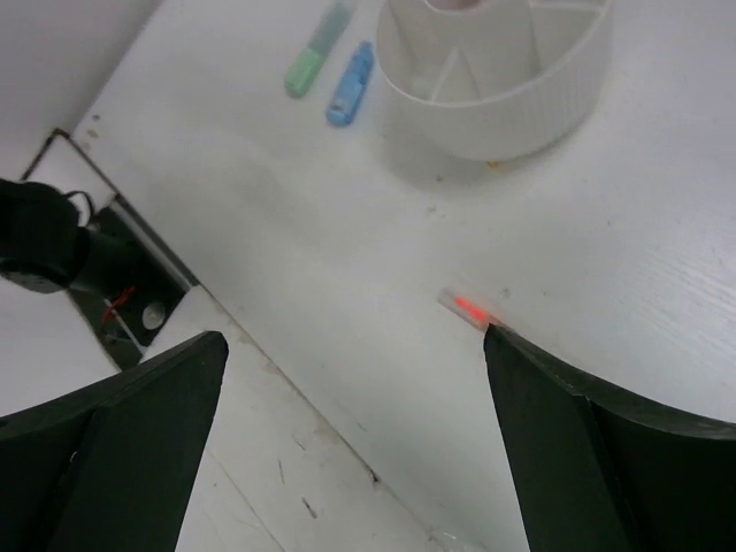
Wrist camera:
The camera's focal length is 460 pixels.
Using depth, how far is point column 542, row 60 from point column 637, row 36?
a) 93 millimeters
b) 138 millimeters
c) 63 millimeters
Answer: a)
Can you estimate how far point column 717, row 51 is from point column 116, row 429?
a) 820 millimeters
b) 1708 millimeters
c) 189 millimeters
d) 394 millimeters
Answer: d)
I want the one farther from the camera, point column 68, row 501 or point column 717, row 51.
a) point column 717, row 51
b) point column 68, row 501
Answer: a)
Does point column 637, row 36 lie farther from the camera than point column 116, row 429?
a) Yes
b) No
Answer: a)
From where the camera is, is point column 560, row 515 the more distant one compared to point column 47, row 59?
a) No
b) Yes
Answer: a)
